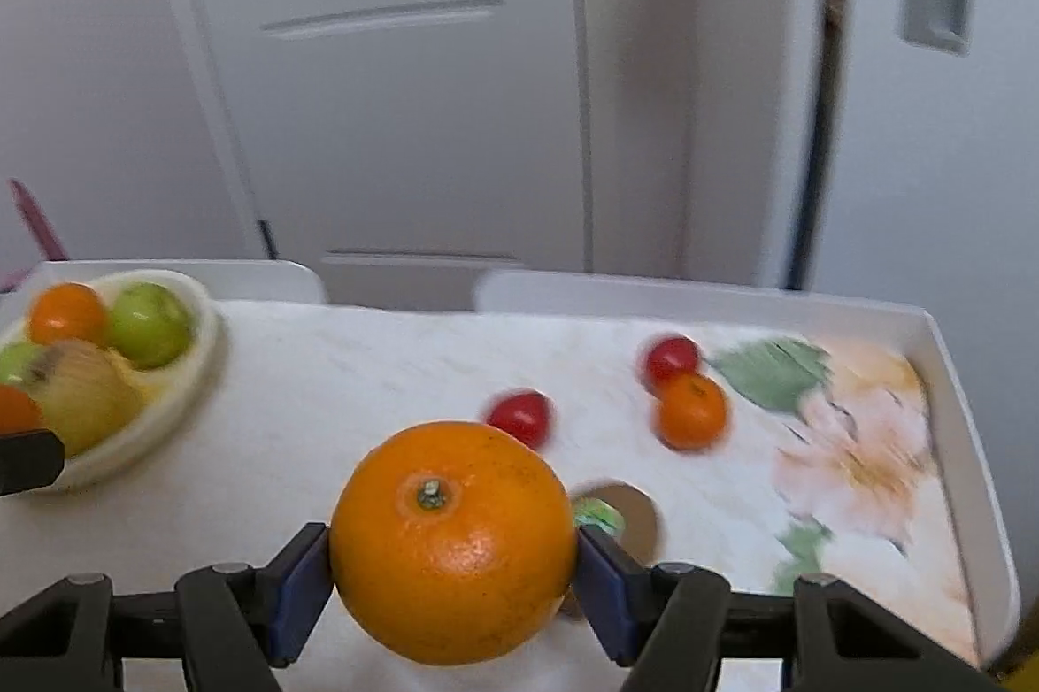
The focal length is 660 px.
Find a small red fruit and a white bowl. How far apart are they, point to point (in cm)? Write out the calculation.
Small red fruit: at (525, 413), depth: about 31.6 cm
White bowl: at (175, 397), depth: about 34.4 cm
Difference in the image plane: about 18.7 cm
Depth difference = 34.4 - 31.6 = 2.8 cm
Total distance = sqrt(difference in the image plane^2 + depth difference^2) = sqrt(18.7^2 + 2.8^2) = 18.9 cm
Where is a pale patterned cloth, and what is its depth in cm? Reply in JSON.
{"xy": [825, 472], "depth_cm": 28.7}
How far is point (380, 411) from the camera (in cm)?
36.0
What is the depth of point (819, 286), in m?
0.402
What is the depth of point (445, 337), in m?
0.396
